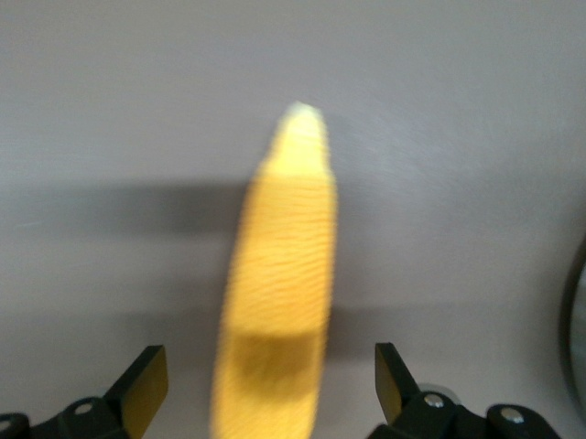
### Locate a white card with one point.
not visible

### Given 500 millimetres, is the spot at <223, 242> nearer the camera than that? Reply YES or NO.
YES

### So how far away from us is the corn in this picture? A rough figure will do. Spell it out.
one hundred sixty-seven millimetres

